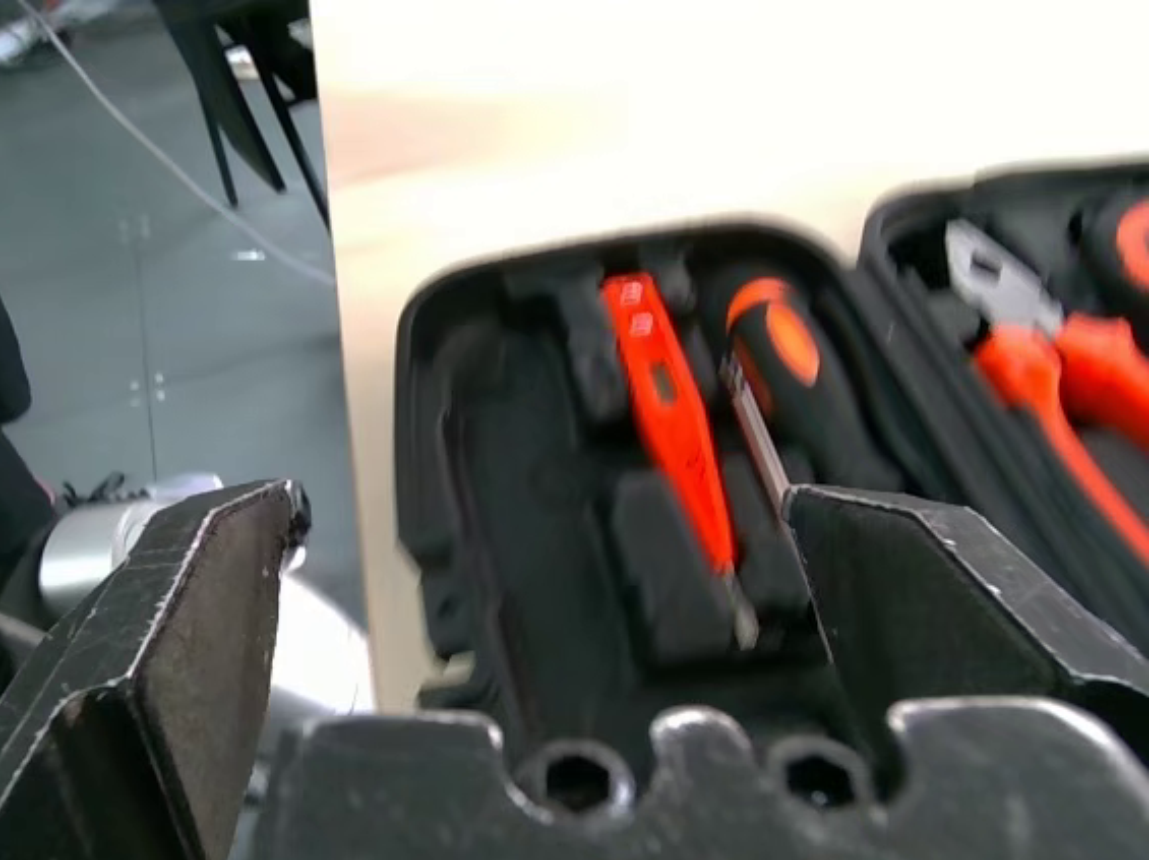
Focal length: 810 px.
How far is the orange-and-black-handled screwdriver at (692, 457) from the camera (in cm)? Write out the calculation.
True size ≈ 1.5 cm
Endpoints: (662, 469), (715, 449)
Apparent size = √((715 - 662)² + (469 - 449)²) = 57 px
Distance = focal length × true size / apparent size = 810 × 1.5 / 57 = 21.3 cm
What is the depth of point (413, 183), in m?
0.338
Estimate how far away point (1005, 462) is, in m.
0.201
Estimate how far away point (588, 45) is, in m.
0.393
